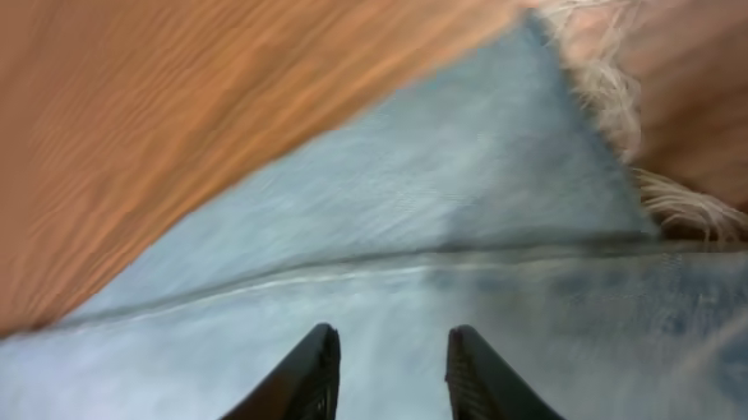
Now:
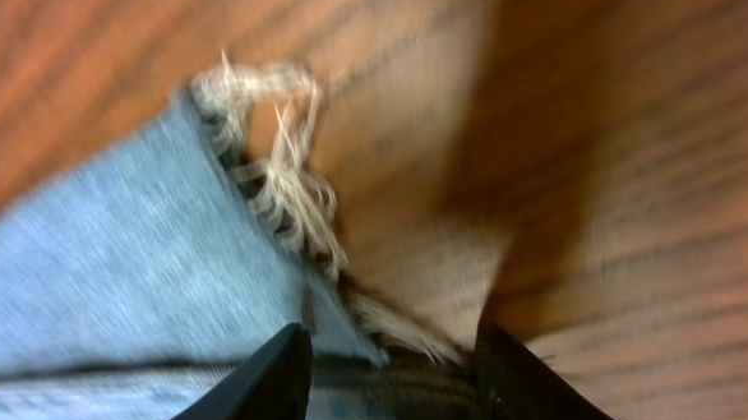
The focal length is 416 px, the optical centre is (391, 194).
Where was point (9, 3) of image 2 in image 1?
[394, 28]
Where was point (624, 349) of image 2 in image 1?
out of view
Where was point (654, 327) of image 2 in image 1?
out of view
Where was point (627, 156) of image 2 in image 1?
out of view
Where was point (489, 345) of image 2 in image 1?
on the gripper
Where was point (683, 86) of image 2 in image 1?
out of view
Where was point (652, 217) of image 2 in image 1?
out of view
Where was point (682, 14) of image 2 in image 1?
out of view
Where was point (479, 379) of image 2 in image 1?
on the gripper
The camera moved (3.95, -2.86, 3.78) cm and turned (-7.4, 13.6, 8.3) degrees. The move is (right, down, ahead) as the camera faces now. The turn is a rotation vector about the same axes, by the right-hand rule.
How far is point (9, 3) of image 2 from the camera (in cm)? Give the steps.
Match in image 1: (394, 28)
Lens distortion: small
With the camera's turn undone = (394, 28) rotated by (7.4, -13.6, -8.3) degrees = (260, -36)
Disparity in x = 260 - 9 = 251 px
Pixels from centre = 260 - 391 = -131 px
Depth = (focal length · move right - pixels from centre · move ahead) / disparity = (416 · 3.95 - (-131) · 3.78) / 251 = (1643.2 - (-495.18)) / 251 = 2138.38 / 251 = 8.5 cm
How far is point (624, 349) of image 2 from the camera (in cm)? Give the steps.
Match in image 1: out of view, so can't triangulate
Depth by eye ≈ 9.1 cm
